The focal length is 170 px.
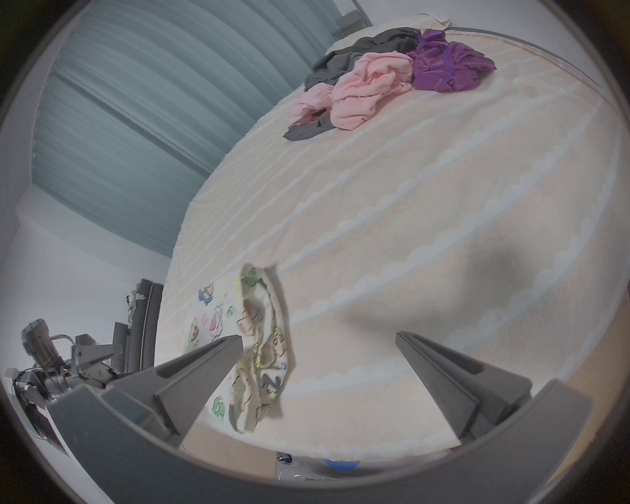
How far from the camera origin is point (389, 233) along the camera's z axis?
0.162 metres

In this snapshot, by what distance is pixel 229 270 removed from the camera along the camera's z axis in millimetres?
329

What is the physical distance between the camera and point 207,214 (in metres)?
0.644

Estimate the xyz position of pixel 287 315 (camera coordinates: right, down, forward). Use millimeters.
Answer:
(-32, 76, 200)

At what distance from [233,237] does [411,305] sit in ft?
1.224

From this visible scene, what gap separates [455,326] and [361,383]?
91 mm

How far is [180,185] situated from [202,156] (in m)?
0.400

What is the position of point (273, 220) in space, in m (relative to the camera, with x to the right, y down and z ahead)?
(-0.073, -0.057, 0.295)

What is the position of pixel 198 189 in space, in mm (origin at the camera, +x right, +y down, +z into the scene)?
(-1178, -640, 1456)

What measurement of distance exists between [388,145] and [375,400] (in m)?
0.292

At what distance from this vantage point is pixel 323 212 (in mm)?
228

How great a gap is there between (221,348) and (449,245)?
17.9cm

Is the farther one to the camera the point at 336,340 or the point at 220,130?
the point at 220,130

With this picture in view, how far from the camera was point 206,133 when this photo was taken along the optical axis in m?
1.093

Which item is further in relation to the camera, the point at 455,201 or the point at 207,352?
the point at 455,201

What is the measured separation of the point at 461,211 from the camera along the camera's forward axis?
0.123 meters

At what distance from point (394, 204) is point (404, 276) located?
0.257ft

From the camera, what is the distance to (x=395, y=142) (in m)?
0.196

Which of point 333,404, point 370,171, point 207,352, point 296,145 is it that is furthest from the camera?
point 296,145

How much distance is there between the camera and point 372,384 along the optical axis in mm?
118

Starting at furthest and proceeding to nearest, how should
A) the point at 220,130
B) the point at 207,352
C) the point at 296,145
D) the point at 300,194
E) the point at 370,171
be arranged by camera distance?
the point at 220,130 > the point at 296,145 > the point at 300,194 > the point at 370,171 > the point at 207,352

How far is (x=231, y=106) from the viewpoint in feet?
3.272
